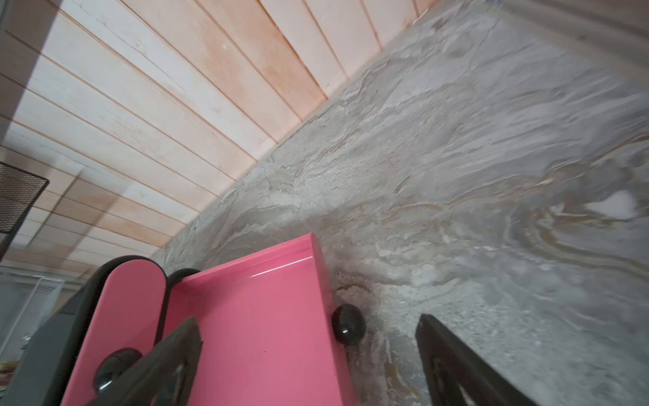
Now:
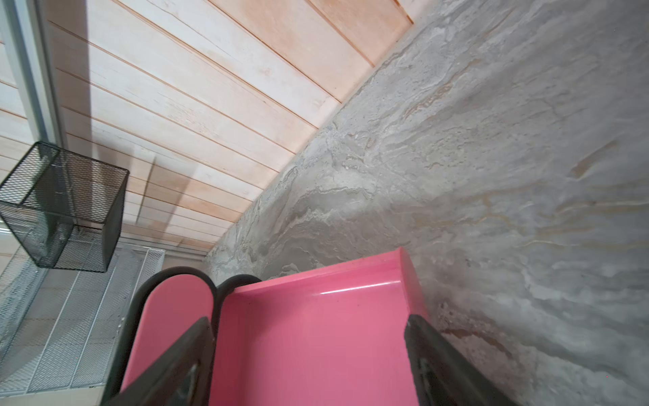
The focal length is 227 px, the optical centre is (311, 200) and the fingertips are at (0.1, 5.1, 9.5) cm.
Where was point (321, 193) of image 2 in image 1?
[259, 210]
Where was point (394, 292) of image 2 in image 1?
[308, 266]
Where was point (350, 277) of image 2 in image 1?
[277, 257]
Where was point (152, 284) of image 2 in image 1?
[109, 268]
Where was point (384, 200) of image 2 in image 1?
[305, 212]
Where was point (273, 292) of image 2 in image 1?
[216, 279]
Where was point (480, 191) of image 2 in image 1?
[358, 203]
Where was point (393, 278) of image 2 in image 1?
[308, 254]
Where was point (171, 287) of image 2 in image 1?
[127, 272]
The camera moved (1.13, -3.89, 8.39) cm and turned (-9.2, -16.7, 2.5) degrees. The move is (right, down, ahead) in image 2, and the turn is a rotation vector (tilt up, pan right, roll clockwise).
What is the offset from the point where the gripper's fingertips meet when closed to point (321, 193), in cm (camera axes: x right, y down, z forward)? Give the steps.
In image 1: (259, 210)
Lens distortion: small
Without the rotation = (259, 210) rotated by (9.2, 16.7, -2.5) degrees = (326, 174)
Parallax in y = 174 - 193 = -19 px
Pixels from centre = 174 - 200 = -26 px
Depth = (focal length * move down - pixels from centre * move ahead) / parallax = (227 * (-3.89) - (-26) * 8.39) / (-19) = (-883.03 - (-218.14)) / (-19) = -664.89 / (-19) = 35.0 cm
Right of the camera = (x - centre x) * depth / focal length = (321 - 311) * 35.0 / 227 = 1.5 cm
Down from the camera = (y - centre y) * depth / focal length = (193 - 200) * 35.0 / 227 = -1.1 cm
Offset = (right, down, depth) - fingertips = (1.5, -1.1, 35.0) - (0.1, 5.1, 9.5) = (1.4, -6.2, 25.5) cm
If I closed now, would that point be between the fingertips? no
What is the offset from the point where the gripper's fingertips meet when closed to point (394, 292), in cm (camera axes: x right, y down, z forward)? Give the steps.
In image 1: (308, 266)
Lens distortion: small
Without the rotation = (308, 266) rotated by (9.2, 16.7, -2.5) degrees = (377, 228)
Parallax in y = 228 - 292 = -64 px
Pixels from centre = 228 - 200 = 28 px
Depth = (focal length * move down - pixels from centre * move ahead) / parallax = (227 * (-3.89) - 28 * 8.39) / (-64) = (-883.03 - 234.92) / (-64) = -1117.95 / (-64) = 17.5 cm
Right of the camera: about 6.4 cm
Down from the camera: about 6.7 cm
Offset = (right, down, depth) - fingertips = (6.4, 6.7, 17.5) - (0.1, 5.1, 9.5) = (6.3, 1.6, 8.0) cm
If I closed now, would that point be between the fingertips? no
